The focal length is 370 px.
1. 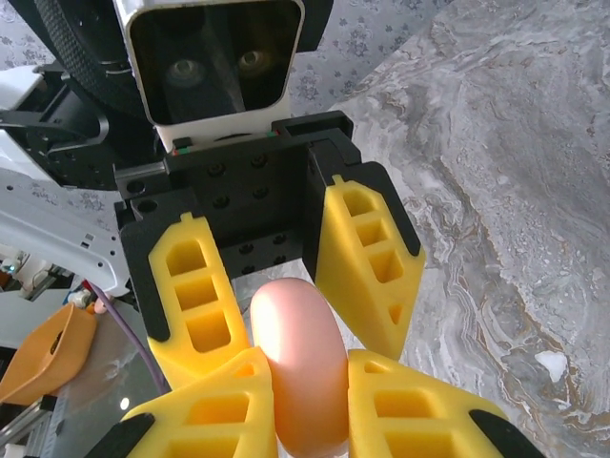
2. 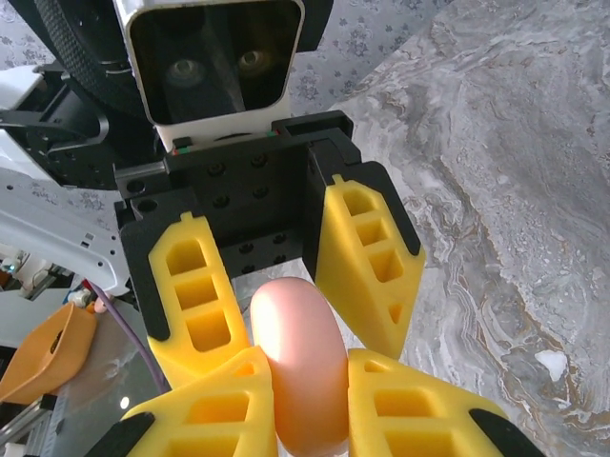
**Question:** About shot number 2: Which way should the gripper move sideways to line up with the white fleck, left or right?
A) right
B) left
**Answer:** A

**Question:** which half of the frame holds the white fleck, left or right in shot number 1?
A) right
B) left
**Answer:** A

